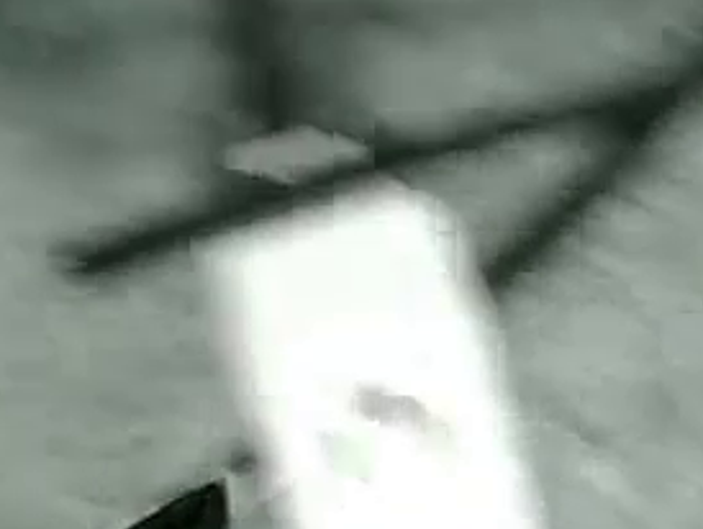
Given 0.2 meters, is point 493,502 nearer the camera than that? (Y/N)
Y
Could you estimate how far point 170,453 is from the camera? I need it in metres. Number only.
0.163
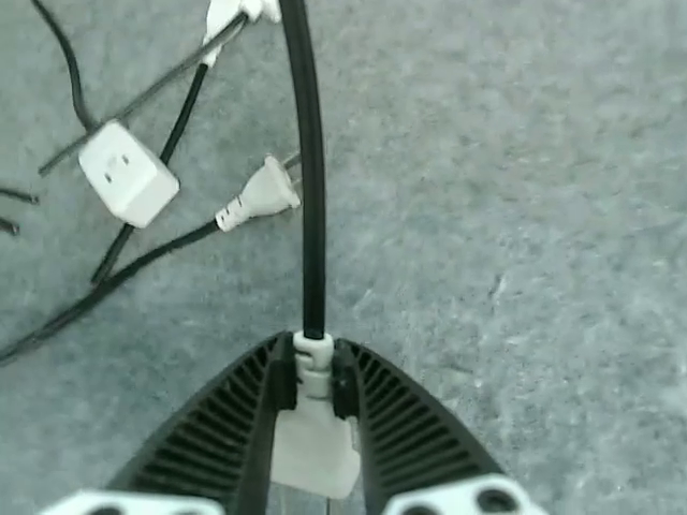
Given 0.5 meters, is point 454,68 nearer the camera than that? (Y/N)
Y
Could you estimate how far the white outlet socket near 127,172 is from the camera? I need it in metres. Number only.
0.226
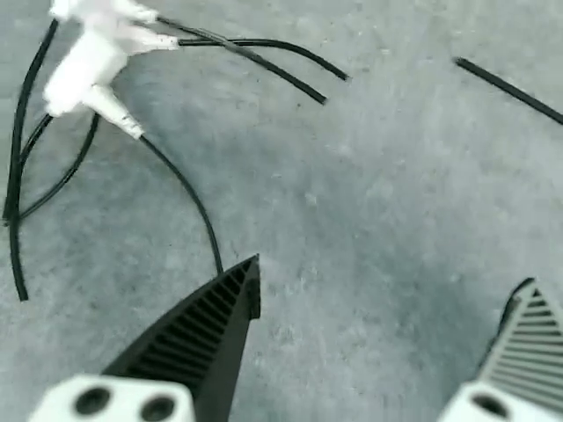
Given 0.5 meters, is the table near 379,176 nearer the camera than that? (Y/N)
Y
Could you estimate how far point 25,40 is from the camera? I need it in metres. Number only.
0.289
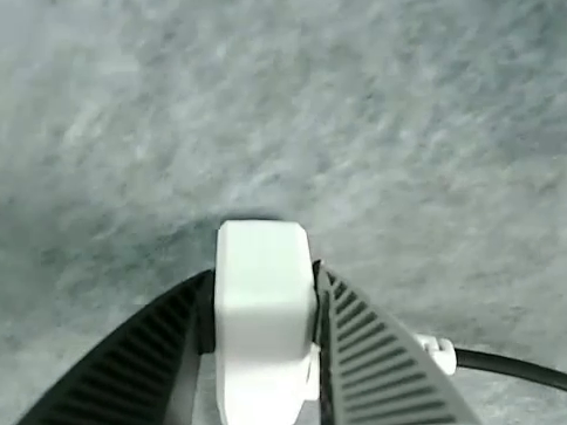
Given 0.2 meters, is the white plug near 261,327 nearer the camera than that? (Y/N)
Y
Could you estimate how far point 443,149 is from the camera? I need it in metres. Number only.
0.125
